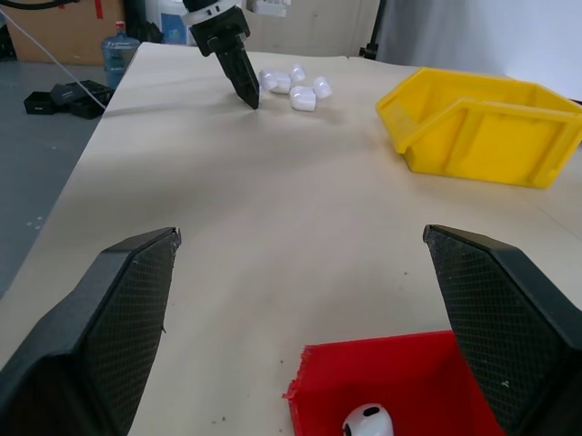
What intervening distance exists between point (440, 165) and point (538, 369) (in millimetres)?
320

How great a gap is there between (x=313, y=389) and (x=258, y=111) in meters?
0.37

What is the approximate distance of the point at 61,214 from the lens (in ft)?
0.82

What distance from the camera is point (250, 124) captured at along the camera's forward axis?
1.364ft

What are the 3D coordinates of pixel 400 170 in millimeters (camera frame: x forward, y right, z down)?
(364, 114, -51)

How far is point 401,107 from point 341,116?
4.10 inches

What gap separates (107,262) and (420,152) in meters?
0.33

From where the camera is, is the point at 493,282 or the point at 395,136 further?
the point at 395,136

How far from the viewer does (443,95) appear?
1.379ft

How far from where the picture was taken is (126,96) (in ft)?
1.47

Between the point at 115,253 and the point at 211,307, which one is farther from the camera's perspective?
the point at 211,307

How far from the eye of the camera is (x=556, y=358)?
57 millimetres

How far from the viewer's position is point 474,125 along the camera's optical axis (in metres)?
0.32

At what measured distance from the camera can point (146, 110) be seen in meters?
0.42

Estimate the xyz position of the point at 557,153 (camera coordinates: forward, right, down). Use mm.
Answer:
(338, 255, -63)

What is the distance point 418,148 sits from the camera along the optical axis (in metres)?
0.34

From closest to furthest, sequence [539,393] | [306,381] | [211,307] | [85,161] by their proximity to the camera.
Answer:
[539,393] < [306,381] < [211,307] < [85,161]

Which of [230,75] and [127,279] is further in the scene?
[230,75]

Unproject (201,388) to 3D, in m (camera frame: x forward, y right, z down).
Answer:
(0.158, -0.038, 0.074)

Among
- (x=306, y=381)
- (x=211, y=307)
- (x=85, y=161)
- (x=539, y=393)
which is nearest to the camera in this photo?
(x=539, y=393)

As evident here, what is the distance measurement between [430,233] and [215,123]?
34.9 centimetres

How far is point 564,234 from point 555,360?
31.3 centimetres

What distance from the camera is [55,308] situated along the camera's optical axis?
6.1 cm
